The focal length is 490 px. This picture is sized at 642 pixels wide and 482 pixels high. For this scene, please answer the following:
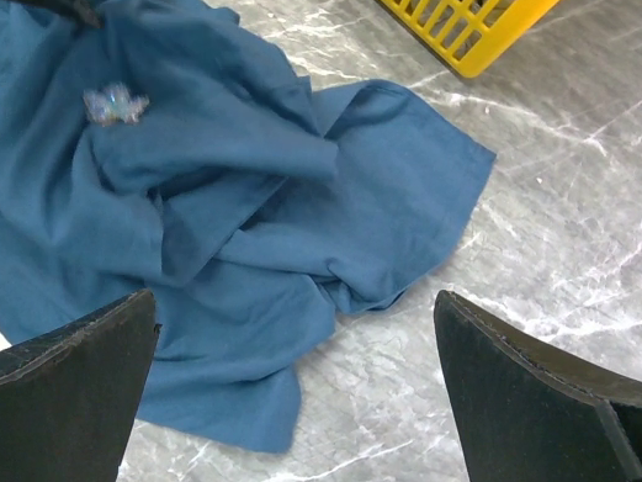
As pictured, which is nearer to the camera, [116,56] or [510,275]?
[116,56]

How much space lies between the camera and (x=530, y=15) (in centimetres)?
33.4

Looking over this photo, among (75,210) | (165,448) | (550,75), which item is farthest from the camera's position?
(550,75)

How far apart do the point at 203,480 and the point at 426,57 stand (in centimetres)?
38.4

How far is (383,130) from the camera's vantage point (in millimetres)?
402

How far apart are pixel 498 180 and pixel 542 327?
12.6 cm

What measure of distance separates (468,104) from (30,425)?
1.387 feet

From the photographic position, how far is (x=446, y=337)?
138 mm

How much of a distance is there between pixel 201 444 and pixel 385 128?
0.904ft

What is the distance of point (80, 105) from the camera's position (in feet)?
1.007

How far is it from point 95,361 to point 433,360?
0.293m

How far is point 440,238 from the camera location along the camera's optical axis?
38.3 centimetres

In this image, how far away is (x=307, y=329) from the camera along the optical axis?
1.074 ft

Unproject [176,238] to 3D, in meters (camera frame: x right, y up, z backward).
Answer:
(-0.092, 0.002, -0.306)

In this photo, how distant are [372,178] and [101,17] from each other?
0.719ft

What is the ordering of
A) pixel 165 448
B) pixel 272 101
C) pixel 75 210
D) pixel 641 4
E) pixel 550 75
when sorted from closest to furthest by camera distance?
pixel 75 210
pixel 165 448
pixel 272 101
pixel 550 75
pixel 641 4

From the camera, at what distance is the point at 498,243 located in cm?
39.8

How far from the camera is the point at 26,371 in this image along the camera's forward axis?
0.083 m

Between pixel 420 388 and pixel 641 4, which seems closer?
pixel 420 388

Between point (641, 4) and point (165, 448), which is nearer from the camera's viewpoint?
point (165, 448)

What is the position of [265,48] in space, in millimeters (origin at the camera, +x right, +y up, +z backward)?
(-39, 135, -339)

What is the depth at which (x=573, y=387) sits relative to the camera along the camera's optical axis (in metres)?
0.076

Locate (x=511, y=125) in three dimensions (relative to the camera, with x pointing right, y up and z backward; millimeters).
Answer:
(170, 103, -434)
